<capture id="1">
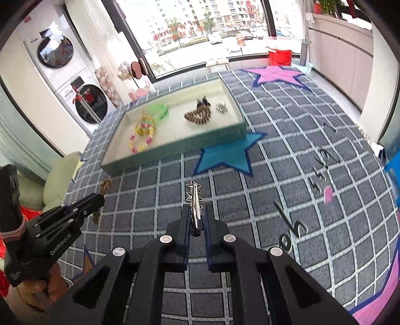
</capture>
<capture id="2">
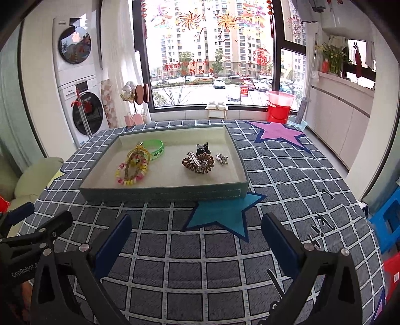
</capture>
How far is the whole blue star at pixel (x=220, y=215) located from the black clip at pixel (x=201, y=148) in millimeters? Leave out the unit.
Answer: 153
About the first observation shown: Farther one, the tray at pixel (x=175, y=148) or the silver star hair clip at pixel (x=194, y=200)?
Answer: tray
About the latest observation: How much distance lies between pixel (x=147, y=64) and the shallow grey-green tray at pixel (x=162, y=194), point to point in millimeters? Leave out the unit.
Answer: 2113
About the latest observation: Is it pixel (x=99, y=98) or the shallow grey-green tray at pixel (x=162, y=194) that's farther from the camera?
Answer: pixel (x=99, y=98)
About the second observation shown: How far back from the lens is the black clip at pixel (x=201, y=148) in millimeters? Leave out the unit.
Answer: 314
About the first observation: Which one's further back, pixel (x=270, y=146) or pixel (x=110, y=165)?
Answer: pixel (x=110, y=165)
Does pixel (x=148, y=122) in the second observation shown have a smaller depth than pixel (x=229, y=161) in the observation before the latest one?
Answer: no
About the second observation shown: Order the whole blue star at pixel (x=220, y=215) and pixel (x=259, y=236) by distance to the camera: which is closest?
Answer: pixel (x=259, y=236)
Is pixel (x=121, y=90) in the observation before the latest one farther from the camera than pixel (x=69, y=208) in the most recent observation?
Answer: yes
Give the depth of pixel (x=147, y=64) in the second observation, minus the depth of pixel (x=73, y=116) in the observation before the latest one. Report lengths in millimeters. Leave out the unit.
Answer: 547
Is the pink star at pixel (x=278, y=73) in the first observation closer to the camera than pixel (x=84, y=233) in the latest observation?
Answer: no
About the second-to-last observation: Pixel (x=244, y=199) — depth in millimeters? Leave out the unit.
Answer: 186
